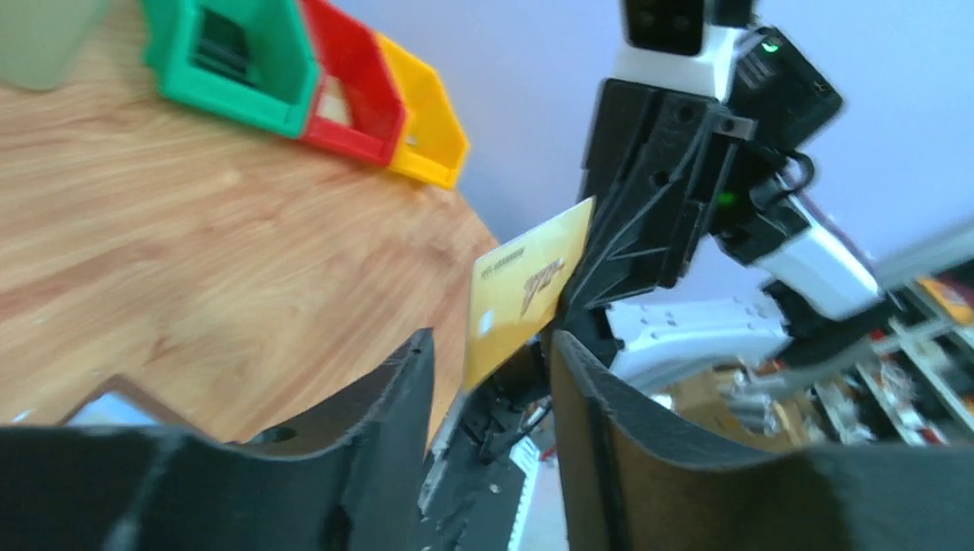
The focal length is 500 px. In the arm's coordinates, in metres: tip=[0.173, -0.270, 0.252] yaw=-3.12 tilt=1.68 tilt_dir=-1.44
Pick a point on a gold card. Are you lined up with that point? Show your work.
Gold card: pixel (522, 272)
Going straight down, the gripper lands at: (161, 549)
Offset right in the picture ≈ 0.011 m
Offset up in the picture ≈ 0.036 m
Picture right, in the arm's axes = (cos(yaw), sin(yaw)) = (cos(-3.12), sin(-3.12)) = (-1.000, -0.022)
Picture up, in the arm's axes = (-sin(yaw), cos(yaw)) = (0.022, -1.000)
Move = offset right × picture right + offset up × picture up = 0.011 × (-1.000, -0.022) + 0.036 × (0.022, -1.000) = (-0.010, -0.036) m
New position = tip + move = (0.173, -0.270) + (-0.010, -0.036) = (0.163, -0.306) m
Length of the move = √((-0.010)² + (-0.036)²) = 0.037 m
Lined up (within 0.02 m)? 0.037 ≥ 0.02, so no
